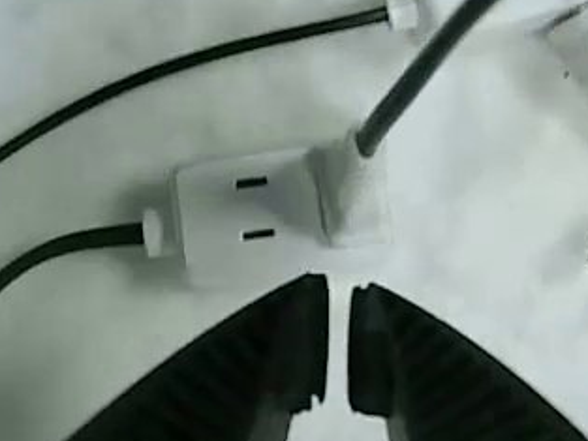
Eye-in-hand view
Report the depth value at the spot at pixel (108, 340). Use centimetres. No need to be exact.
20
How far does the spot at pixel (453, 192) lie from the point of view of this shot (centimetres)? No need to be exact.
21
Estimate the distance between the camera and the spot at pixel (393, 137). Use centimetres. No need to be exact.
21
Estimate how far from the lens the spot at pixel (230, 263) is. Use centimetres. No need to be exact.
20
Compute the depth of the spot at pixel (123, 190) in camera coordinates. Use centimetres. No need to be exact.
21
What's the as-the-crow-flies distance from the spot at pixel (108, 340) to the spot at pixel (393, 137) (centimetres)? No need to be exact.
8
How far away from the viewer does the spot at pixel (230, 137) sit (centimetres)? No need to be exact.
21
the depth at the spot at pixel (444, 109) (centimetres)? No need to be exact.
21
